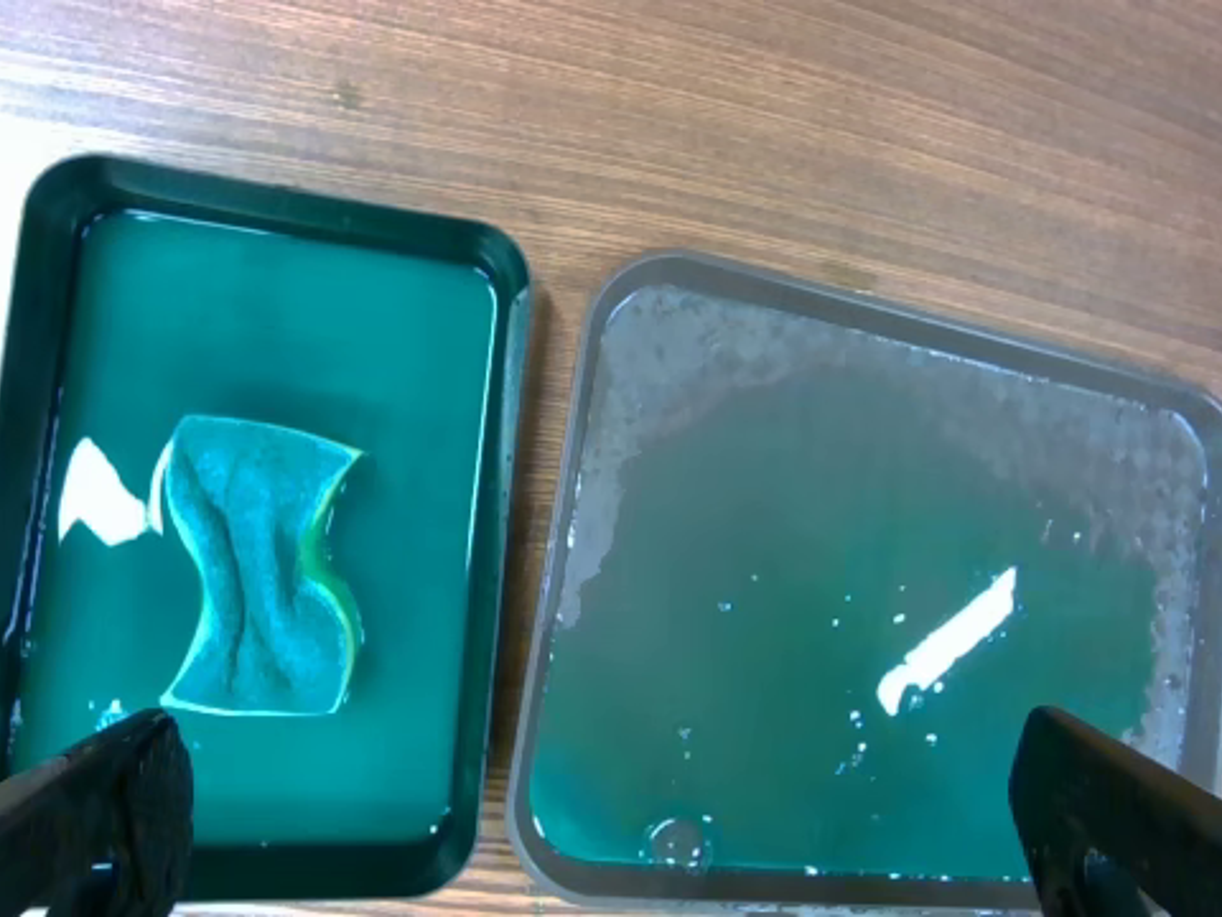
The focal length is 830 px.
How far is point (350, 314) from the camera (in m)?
0.354
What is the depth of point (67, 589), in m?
0.321
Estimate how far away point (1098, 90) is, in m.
0.479
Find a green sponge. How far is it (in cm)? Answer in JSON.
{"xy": [253, 472], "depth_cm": 31.6}
